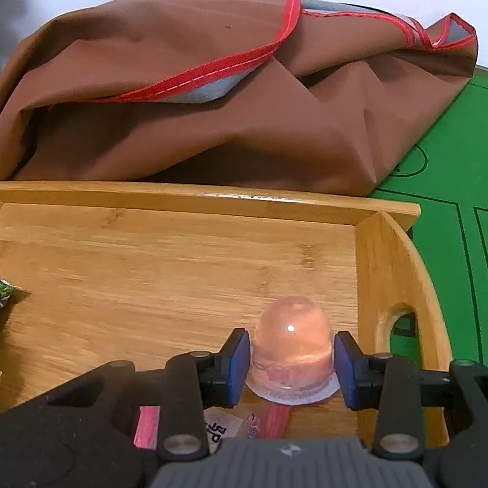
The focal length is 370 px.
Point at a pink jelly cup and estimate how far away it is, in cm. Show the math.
Location: (292, 346)
Opposite edges: (281, 298), (295, 405)
Size in the image = √((295 - 281)² + (405 - 298)²) = 108 px
Physical size ≈ 4.2 cm
Distance from the camera = focal length × physical size / size in the image = 370 × 4.2 / 108 = 14.4 cm
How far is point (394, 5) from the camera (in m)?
0.514
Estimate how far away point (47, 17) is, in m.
0.588
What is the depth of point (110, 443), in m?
0.052
